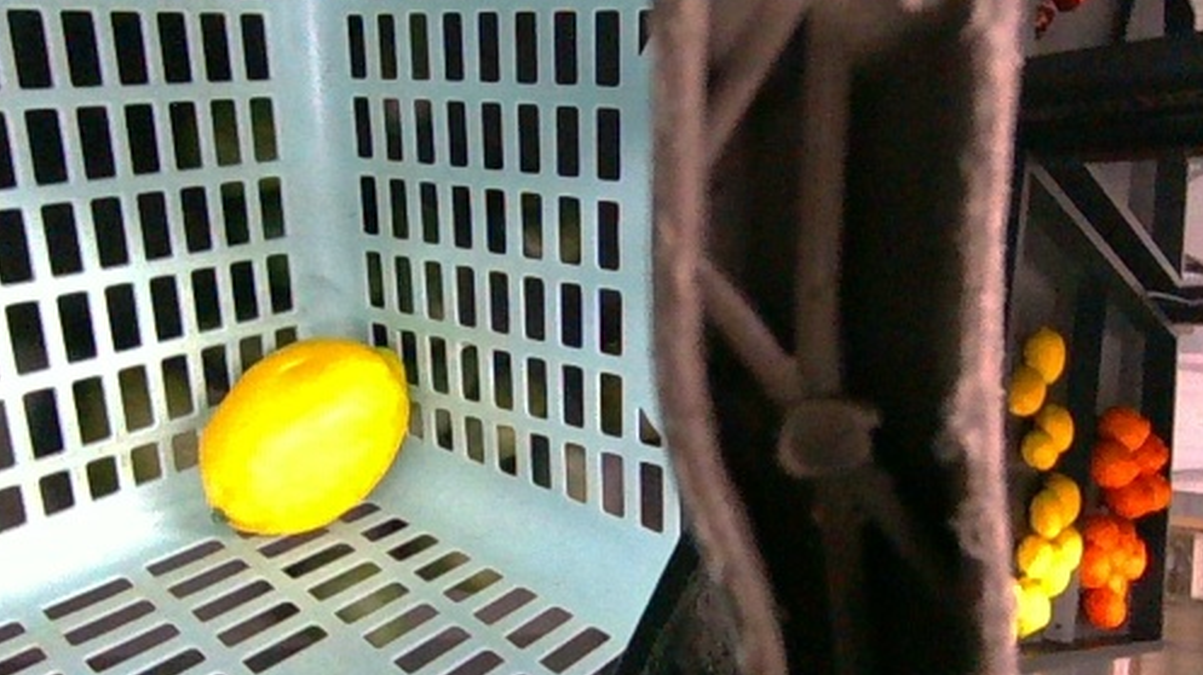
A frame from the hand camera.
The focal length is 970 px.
The estimated width of the yellow lemon is seven centimetres.
Along the camera's viewing axis, the yellow lemon is thirty-one centimetres out.
